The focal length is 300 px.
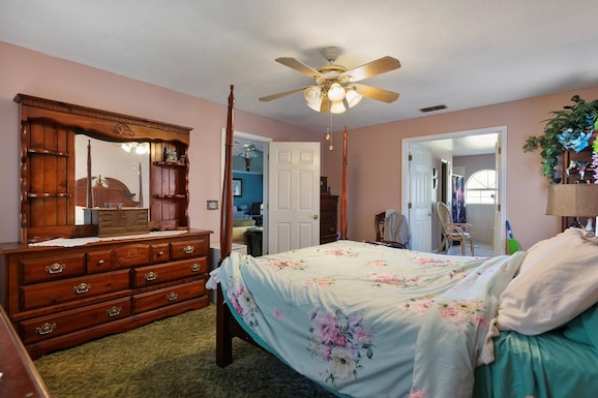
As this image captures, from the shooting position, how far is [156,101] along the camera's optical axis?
11.2ft

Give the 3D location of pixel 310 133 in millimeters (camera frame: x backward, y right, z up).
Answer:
(-5460, 222, 1172)

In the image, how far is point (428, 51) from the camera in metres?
2.49

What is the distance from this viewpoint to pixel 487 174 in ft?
26.2

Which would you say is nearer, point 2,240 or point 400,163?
point 2,240

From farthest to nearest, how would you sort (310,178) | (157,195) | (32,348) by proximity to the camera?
(310,178) > (157,195) > (32,348)

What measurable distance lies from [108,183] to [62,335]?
138 centimetres

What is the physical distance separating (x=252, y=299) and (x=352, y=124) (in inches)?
153

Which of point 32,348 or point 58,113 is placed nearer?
point 32,348

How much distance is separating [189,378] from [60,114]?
7.90ft

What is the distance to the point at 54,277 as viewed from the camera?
235cm

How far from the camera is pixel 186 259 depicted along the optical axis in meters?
3.13

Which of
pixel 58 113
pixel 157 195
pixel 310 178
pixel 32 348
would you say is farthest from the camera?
pixel 310 178

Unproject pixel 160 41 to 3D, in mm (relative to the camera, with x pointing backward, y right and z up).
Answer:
(-2443, -1083, 1237)

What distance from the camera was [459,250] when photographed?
644 centimetres

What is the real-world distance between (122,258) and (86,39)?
179cm

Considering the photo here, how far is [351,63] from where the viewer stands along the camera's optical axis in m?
2.75

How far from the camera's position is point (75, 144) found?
2850mm

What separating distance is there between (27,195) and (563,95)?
5.37 m

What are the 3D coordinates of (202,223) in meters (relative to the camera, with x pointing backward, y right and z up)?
(-3.81, -1.20, -0.31)

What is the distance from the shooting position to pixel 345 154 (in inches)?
148

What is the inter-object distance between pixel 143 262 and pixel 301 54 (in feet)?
7.63

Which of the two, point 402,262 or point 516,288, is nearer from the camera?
point 516,288
